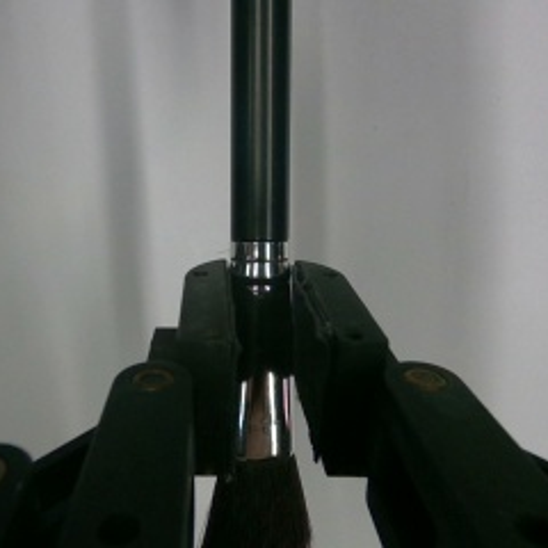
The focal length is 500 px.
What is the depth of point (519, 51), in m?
0.17
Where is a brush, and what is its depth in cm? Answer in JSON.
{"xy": [256, 512], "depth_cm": 8.7}
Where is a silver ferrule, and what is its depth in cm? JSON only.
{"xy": [263, 441], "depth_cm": 9.1}
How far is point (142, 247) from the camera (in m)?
0.17
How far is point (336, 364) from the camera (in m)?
0.07
